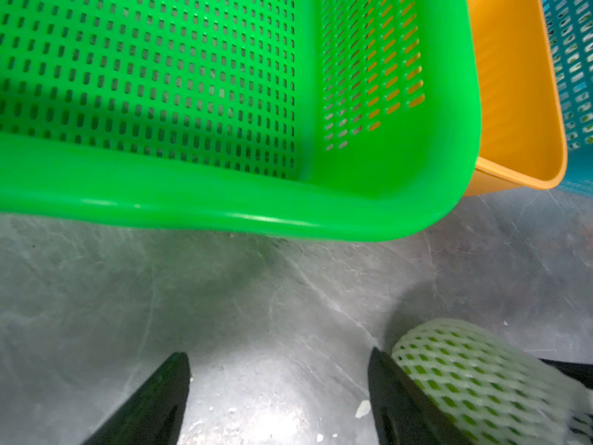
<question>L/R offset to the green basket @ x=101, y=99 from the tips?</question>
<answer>4.0 in left, roughly.</answer>
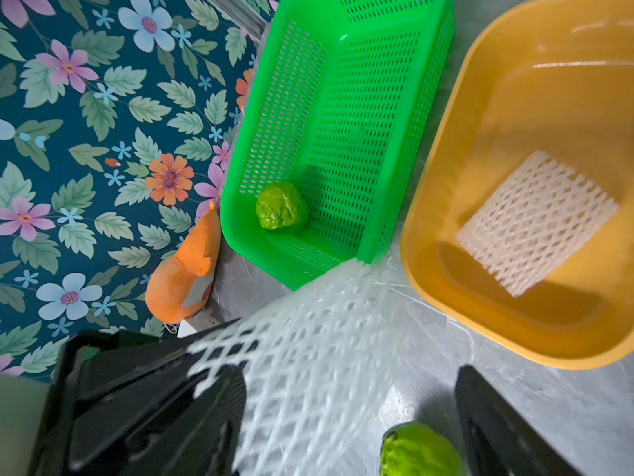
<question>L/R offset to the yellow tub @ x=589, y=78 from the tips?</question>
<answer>8.4 in right, roughly.</answer>
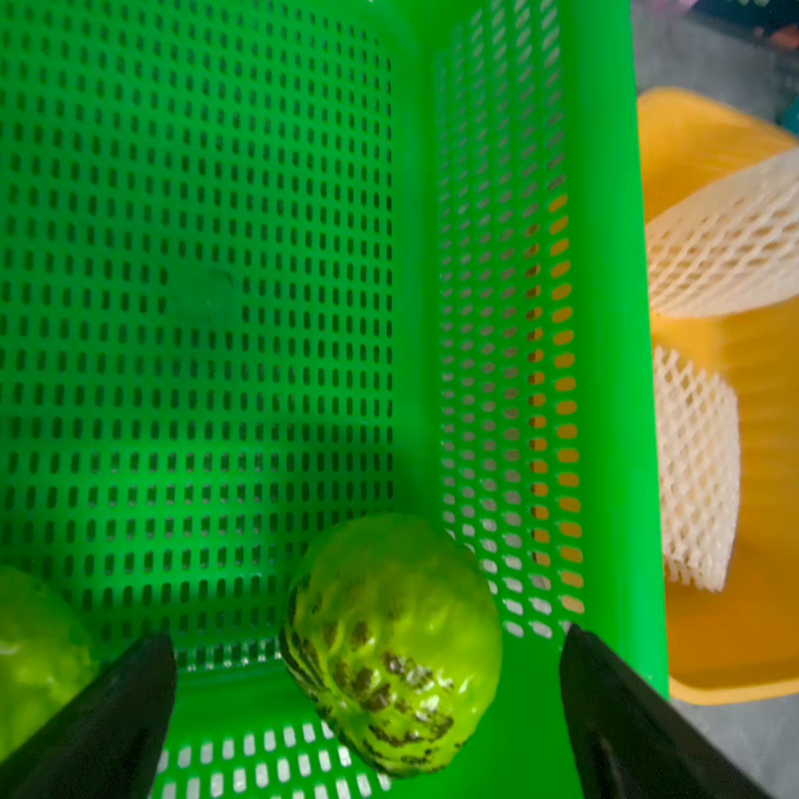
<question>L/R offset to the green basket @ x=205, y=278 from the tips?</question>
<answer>2.8 in left, roughly.</answer>
